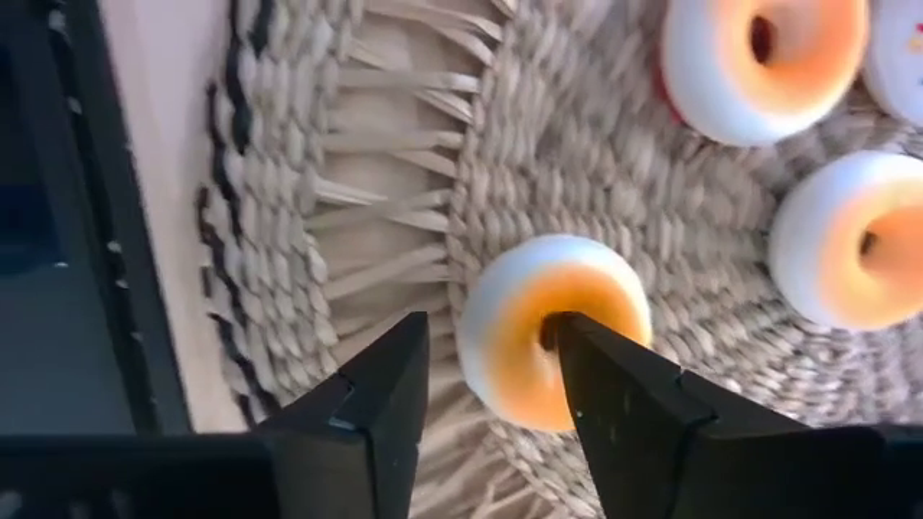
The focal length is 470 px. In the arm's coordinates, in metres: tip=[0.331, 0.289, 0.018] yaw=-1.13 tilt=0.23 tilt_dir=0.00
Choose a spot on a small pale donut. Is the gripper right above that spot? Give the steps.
Small pale donut: at (563, 273)
Spot straight below the gripper: (504, 335)
Gap right in the picture: about 0.012 m
Gap up in the picture: about 0.014 m
Picture right, in the arm's axes = (cos(yaw), sin(yaw)) = (cos(-1.13), sin(-1.13)) = (0.427, -0.904)
Picture up, in the arm's axes = (-sin(yaw), cos(yaw)) = (0.904, 0.427)
Move = gap right * picture right + gap up * picture up = 0.012 * (0.427, -0.904) + 0.014 * (0.904, 0.427) = (0.018, -0.005) m
Goal = tip + move = (0.331, 0.289) + (0.018, -0.005) = (0.349, 0.284) m
Length of the move = sqrt(0.018^2 + (-0.005)^2) = 0.019 m
Lined up (within 0.02 m)? 0.019 < 0.02, so yes
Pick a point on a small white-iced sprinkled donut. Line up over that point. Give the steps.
Small white-iced sprinkled donut: at (891, 71)
Spot straight below the gripper: (504, 335)
Gap right in the picture: about 0.103 m
Gap up in the picture: about 0.063 m
Picture right, in the arm's axes = (cos(yaw), sin(yaw)) = (cos(-1.13), sin(-1.13)) = (0.427, -0.904)
Picture up, in the arm's axes = (-sin(yaw), cos(yaw)) = (0.904, 0.427)
Move = gap right * picture right + gap up * picture up = 0.103 * (0.427, -0.904) + 0.063 * (0.904, 0.427) = (0.101, -0.066) m
Goal = tip + move = (0.331, 0.289) + (0.101, -0.066) = (0.432, 0.223) m
Length of the move = sqrt(0.101^2 + (-0.066)^2) = 0.121 m
Lined up before the move (within 0.02 m)? 0.121 >= 0.02, so no
